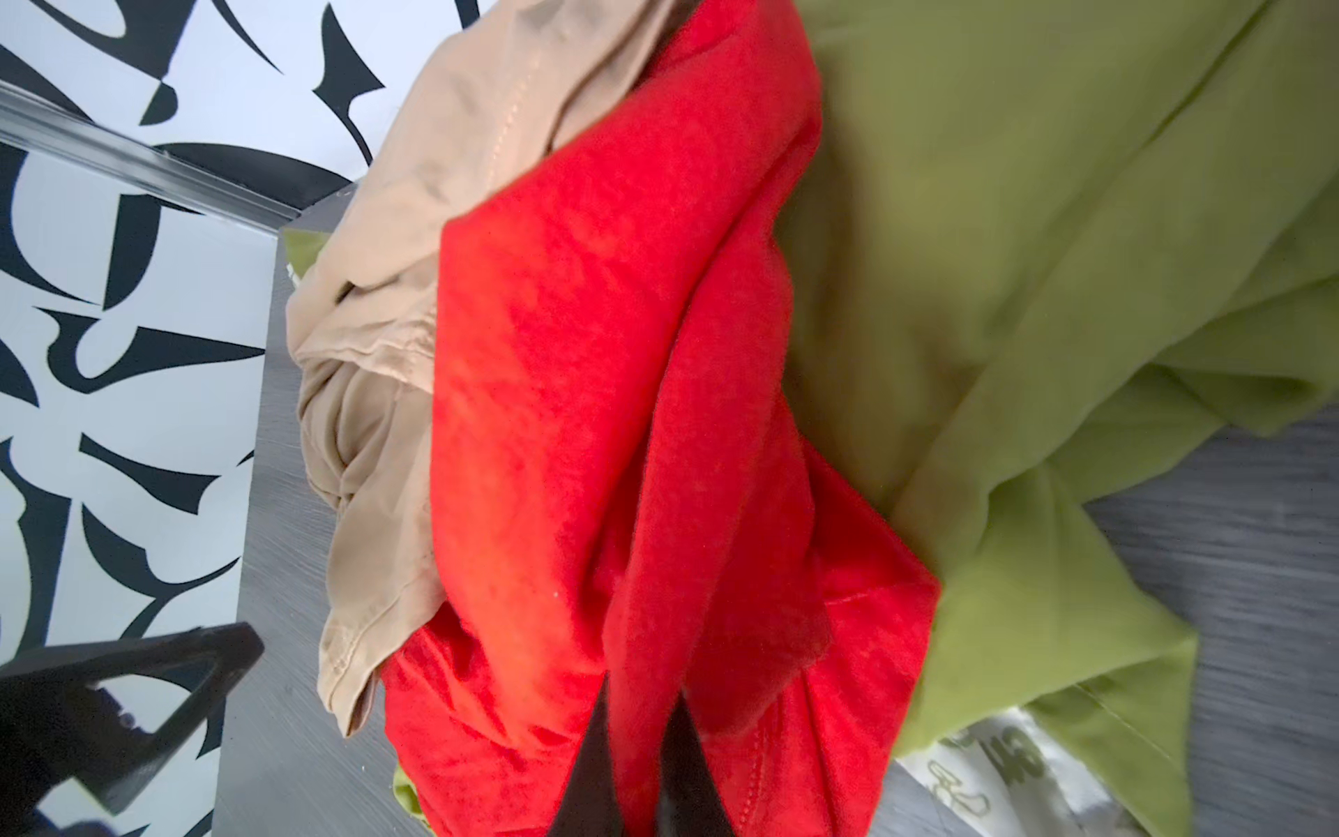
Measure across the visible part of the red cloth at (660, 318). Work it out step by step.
True span ≈ 13.2 cm
Opposite edges: (660, 56), (660, 742)
Span in the image = 742 - 56 = 686 px
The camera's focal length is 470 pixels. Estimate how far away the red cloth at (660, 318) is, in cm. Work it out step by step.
Depth = focal length · true span / span in the image = 470 · 13.2 / 686 = 9.0 cm
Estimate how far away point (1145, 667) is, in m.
0.11
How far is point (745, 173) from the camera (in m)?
0.10
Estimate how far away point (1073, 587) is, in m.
0.11
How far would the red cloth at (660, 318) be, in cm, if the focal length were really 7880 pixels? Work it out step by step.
Depth = focal length · true span / span in the image = 7880 · 13.2 / 686 = 151.6 cm
